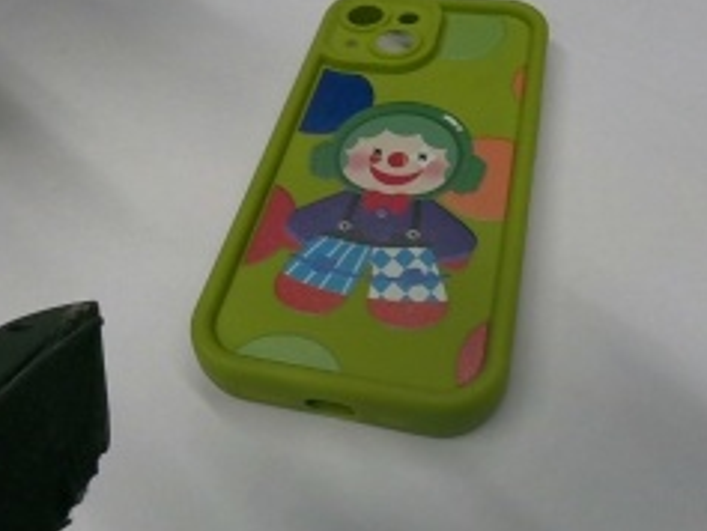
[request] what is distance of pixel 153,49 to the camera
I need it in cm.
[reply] 24.3
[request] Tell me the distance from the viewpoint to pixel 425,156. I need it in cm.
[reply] 18.1
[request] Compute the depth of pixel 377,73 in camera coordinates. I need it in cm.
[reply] 20.5
